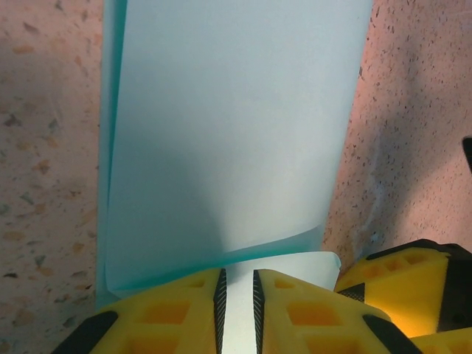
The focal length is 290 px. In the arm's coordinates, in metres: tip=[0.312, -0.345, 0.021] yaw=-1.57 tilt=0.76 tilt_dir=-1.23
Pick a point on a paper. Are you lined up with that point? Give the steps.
Paper: pixel (237, 88)
Where the gripper would land, going straight down: (225, 272)
Gap right in the picture: about 0.005 m
Gap up in the picture: about 0.060 m
Picture right, in the arm's axes = (cos(yaw), sin(yaw)) = (cos(-1.57), sin(-1.57)) = (0.001, -1.000)
Picture up, in the arm's axes = (-sin(yaw), cos(yaw)) = (1.000, 0.001)
Move = gap right * picture right + gap up * picture up = 0.005 * (0.001, -1.000) + 0.060 * (1.000, 0.001) = (0.060, -0.005) m
New position = tip + move = (0.312, -0.345) + (0.060, -0.005) = (0.372, -0.350) m
Length of the move = sqrt(0.060^2 + (-0.005)^2) = 0.060 m
Lined up (within 0.02 m)? 0.060 >= 0.02, so no
